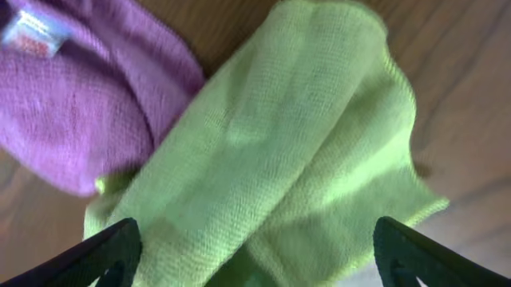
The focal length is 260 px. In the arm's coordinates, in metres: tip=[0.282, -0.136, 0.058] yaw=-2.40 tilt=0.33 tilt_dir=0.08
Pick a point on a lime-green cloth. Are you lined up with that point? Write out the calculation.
Lime-green cloth: at (279, 143)
Going straight down, the gripper lands at: (261, 218)
Error right in the image ≈ 0.004 m
Error up in the image ≈ 0.029 m
Image right, in the arm's axes = (cos(yaw), sin(yaw)) = (cos(-2.40), sin(-2.40)) = (-0.737, -0.675)
Image up, in the arm's axes = (-sin(yaw), cos(yaw)) = (0.675, -0.737)
Move = error right × image right + error up × image up = 0.004 × (-0.737, -0.675) + 0.029 × (0.675, -0.737) = (0.017, -0.024) m
Target = tip + move = (0.282, -0.136) + (0.017, -0.024) = (0.299, -0.160) m
Distance to move = √(0.017² + (-0.024)²) = 0.029 m
Lined up (within 0.02 m)? 0.029 ≥ 0.02, so no
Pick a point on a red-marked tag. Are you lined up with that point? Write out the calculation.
Red-marked tag: at (33, 32)
Going straight down, the gripper lands at: (261, 218)
Error right in the image ≈ -0.125 m
Error up in the image ≈ 0.079 m
Image right, in the arm's axes = (cos(yaw), sin(yaw)) = (cos(-2.40), sin(-2.40)) = (-0.737, -0.675)
Image up, in the arm's axes = (-sin(yaw), cos(yaw)) = (0.675, -0.737)
Move = error right × image right + error up × image up = -0.125 × (-0.737, -0.675) + 0.079 × (0.675, -0.737) = (0.145, 0.026) m
Target = tip + move = (0.282, -0.136) + (0.145, 0.026) = (0.427, -0.110) m
Distance to move = √(0.145² + 0.026²) = 0.147 m
Lined up (within 0.02 m)? 0.147 ≥ 0.02, so no
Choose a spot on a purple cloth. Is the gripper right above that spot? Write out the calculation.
Purple cloth: at (72, 95)
Going straight down, the gripper lands at: (261, 218)
Error right in the image ≈ -0.109 m
Error up in the image ≈ 0.048 m
Image right, in the arm's axes = (cos(yaw), sin(yaw)) = (cos(-2.40), sin(-2.40)) = (-0.737, -0.675)
Image up, in the arm's axes = (-sin(yaw), cos(yaw)) = (0.675, -0.737)
Move = error right × image right + error up × image up = -0.109 × (-0.737, -0.675) + 0.048 × (0.675, -0.737) = (0.113, 0.038) m
Target = tip + move = (0.282, -0.136) + (0.113, 0.038) = (0.395, -0.098) m
Distance to move = √(0.113² + 0.038²) = 0.119 m
Lined up (within 0.02 m)? 0.119 ≥ 0.02, so no
